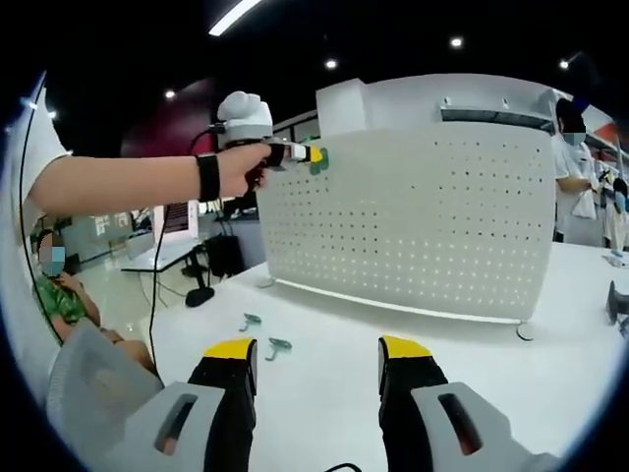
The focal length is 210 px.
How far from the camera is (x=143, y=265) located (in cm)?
57.3

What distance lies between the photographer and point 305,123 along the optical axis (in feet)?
11.79

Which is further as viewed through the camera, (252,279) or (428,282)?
(252,279)

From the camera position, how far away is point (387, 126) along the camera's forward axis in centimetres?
236.9

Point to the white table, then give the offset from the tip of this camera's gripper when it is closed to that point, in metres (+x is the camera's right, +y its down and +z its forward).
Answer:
[324,334], offset (0.002, 0.118, 0.241)

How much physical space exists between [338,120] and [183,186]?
9.346ft

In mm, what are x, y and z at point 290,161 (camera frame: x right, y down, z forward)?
(-42, -126, 302)

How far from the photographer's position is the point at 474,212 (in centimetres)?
27.7

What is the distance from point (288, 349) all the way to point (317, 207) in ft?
0.99

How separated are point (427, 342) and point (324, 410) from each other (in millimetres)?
208

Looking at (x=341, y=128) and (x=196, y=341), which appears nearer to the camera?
(x=196, y=341)

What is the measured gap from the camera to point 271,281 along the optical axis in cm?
62.4

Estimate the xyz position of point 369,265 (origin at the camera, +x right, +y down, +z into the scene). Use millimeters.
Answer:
(109, 46, 429)

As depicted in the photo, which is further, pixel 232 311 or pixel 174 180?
pixel 232 311

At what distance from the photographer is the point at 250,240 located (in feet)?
8.08

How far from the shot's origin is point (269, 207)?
0.55m

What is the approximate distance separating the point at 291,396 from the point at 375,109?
3091mm

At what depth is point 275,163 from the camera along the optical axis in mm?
288
